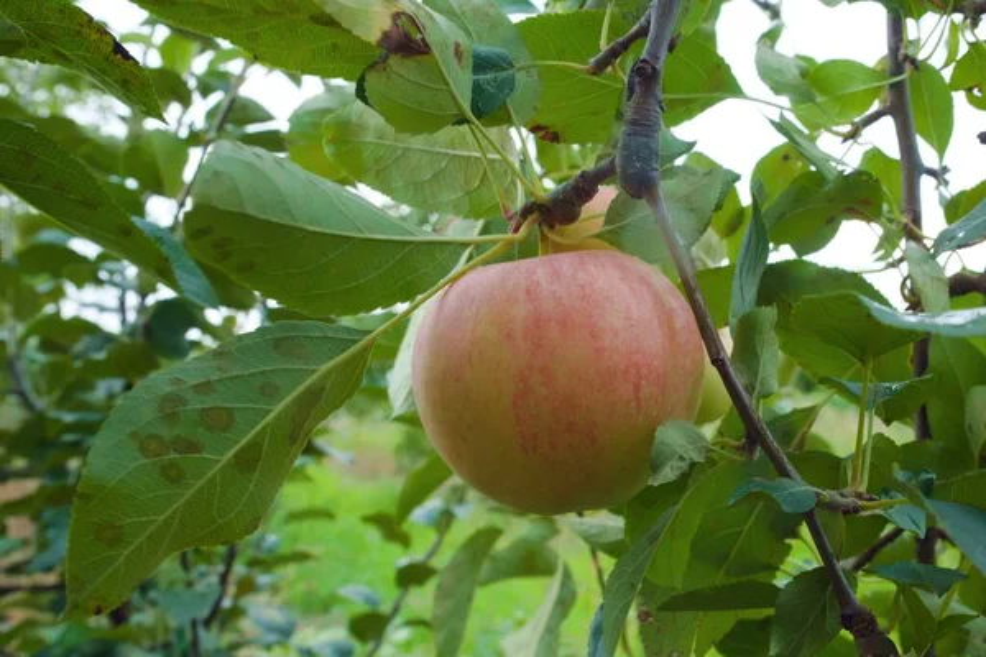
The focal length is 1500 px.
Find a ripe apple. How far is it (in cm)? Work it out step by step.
Position in the image: (557, 376)
Opposite edges: (423, 422), (695, 330)
Apparent size = √((695 - 423)² + (422 - 330)²) = 287 px
True size ≈ 7.7 cm
Distance = focal length × true size / apparent size = 1500 × 7.7 / 287 = 40.2 cm
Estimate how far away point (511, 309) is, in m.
0.398
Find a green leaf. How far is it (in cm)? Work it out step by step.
Position in the image: (201, 454)
Opposite edges: (66, 575), (349, 329)
Apparent size = √((349 - 66)² + (575 - 329)²) = 375 px
True size ≈ 9.8 cm
Distance = focal length × true size / apparent size = 1500 × 9.8 / 375 = 39.2 cm
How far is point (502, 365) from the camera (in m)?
0.397
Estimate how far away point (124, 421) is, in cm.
38.6
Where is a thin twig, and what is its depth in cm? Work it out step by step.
Position in the image: (907, 211)
Opposite edges: (898, 13), (932, 654)
Apparent size = √((932 - 898)² + (654 - 13)²) = 642 px
True size ≈ 22.0 cm
Distance = focal length × true size / apparent size = 1500 × 22.0 / 642 = 51.4 cm
